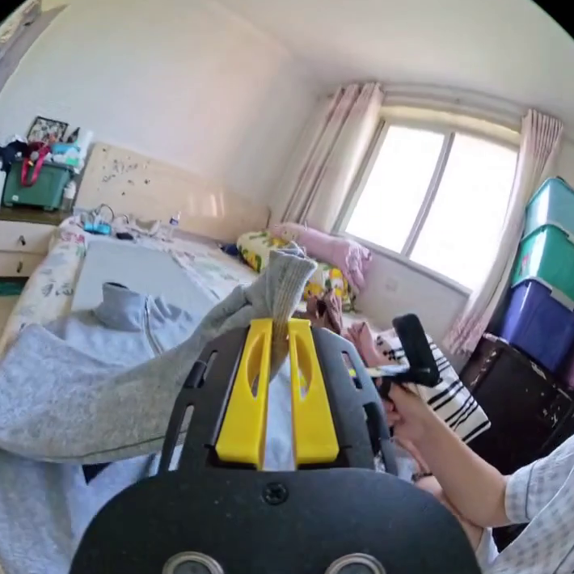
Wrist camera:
How far back from the lens is pixel (350, 485)? Use a full sentence.
Looking through the camera, pixel (350, 485) is about 0.04 metres away.
Along the viewing direction, how far away is pixel (227, 195)? Use a full sentence.
The camera sees pixel (227, 195) at a depth of 2.23 metres.
closer to camera: pixel (481, 301) or pixel (255, 176)? Use a full sentence.
The nearer to the camera, of pixel (481, 301) and pixel (255, 176), is pixel (481, 301).
Tell me by how much pixel (276, 196) is farther from the camera than pixel (159, 158). Use a full sentence.
Compared with pixel (159, 158), pixel (276, 196) is farther from the lens by 0.95 metres.
how far pixel (107, 208) from pixel (350, 485)
Use a full sentence.
Measured in 3D, the distance from pixel (107, 208) to pixel (350, 485) is 1.79 metres.
Work out how far pixel (107, 208) is from the camera's viewpoint. Use a full sentence.
The distance between the lens and pixel (107, 208) is 1.20 metres.
